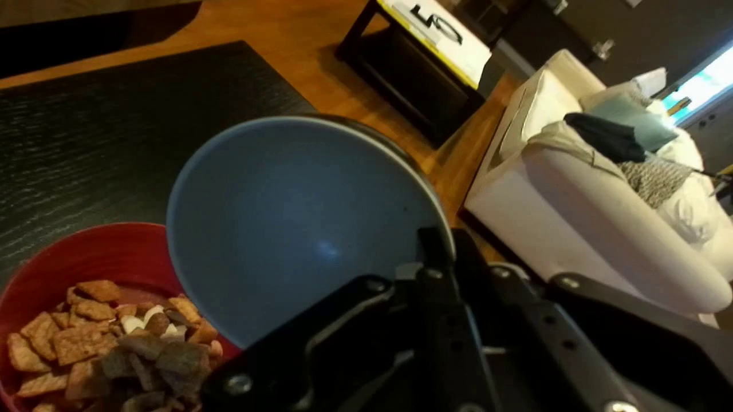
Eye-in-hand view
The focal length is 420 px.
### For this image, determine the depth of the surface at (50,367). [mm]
roughly 198 mm

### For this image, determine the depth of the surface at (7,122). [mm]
roughly 278 mm

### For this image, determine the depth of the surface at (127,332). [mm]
roughly 218 mm

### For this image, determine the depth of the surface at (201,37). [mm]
roughly 1794 mm

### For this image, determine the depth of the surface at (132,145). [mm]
roughly 325 mm

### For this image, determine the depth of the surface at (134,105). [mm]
roughly 349 mm

